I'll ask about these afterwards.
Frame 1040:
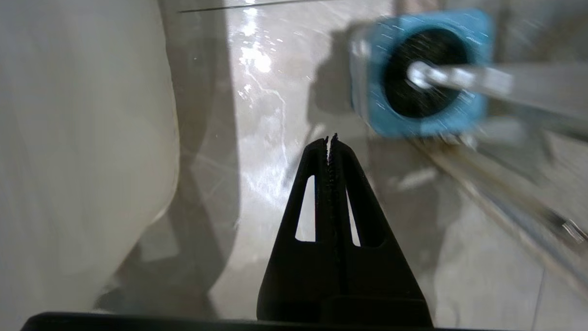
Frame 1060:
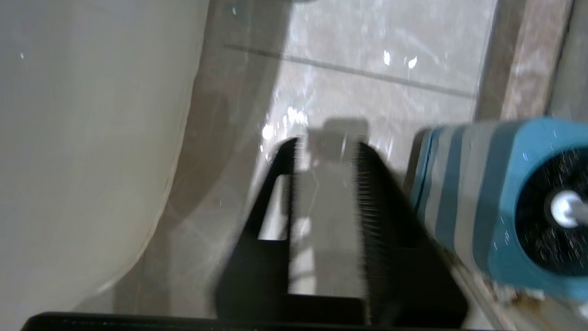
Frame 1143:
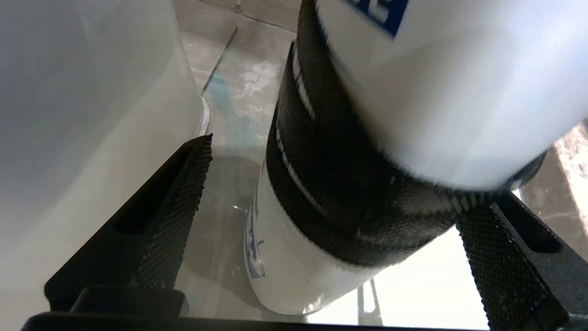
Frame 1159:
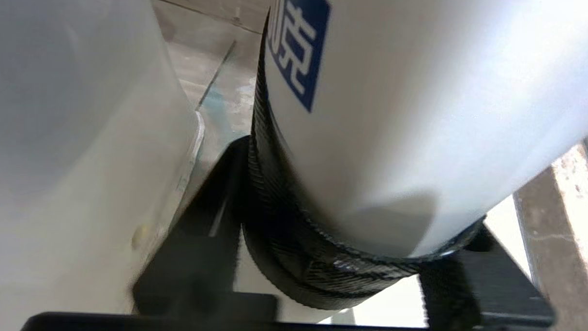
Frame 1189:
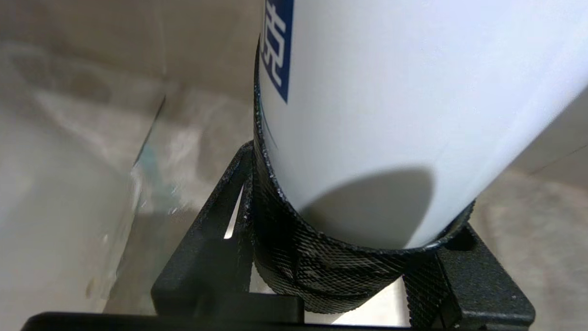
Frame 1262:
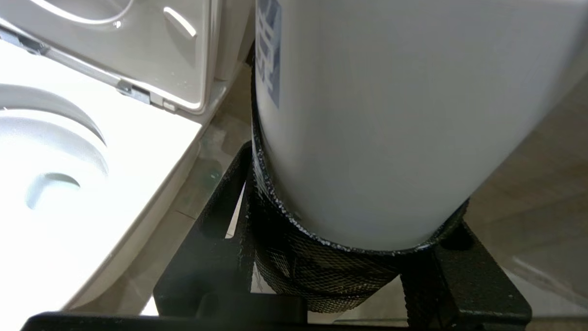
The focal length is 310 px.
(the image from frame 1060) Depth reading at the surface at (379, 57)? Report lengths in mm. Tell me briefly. That's 320 millimetres.
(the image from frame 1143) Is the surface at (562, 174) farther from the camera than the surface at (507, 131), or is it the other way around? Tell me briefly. Looks like the surface at (562, 174).
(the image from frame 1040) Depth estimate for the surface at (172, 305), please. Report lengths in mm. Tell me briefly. Its depth is about 586 millimetres.
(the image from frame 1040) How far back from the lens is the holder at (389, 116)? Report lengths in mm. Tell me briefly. Estimated at 279 millimetres.
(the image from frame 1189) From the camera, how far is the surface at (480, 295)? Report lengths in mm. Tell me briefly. Roughly 71 millimetres from the viewpoint.
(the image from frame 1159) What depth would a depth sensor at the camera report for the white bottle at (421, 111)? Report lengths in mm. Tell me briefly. I'd estimate 47 millimetres.
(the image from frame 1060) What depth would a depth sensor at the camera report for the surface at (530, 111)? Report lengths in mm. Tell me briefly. The surface at (530, 111) sits about 276 millimetres away.
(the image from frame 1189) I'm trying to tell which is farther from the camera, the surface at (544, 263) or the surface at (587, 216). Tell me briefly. The surface at (587, 216) lies farther out.
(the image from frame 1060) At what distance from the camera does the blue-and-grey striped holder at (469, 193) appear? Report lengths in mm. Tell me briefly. Maybe 201 millimetres.
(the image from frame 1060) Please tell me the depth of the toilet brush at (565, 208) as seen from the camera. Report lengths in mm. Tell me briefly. It's about 168 millimetres away.
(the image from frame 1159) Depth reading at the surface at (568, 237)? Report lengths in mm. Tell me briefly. Roughly 240 millimetres.
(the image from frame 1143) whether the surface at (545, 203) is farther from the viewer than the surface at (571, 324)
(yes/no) Yes
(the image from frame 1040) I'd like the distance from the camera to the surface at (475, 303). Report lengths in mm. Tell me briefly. The surface at (475, 303) sits about 541 millimetres away.
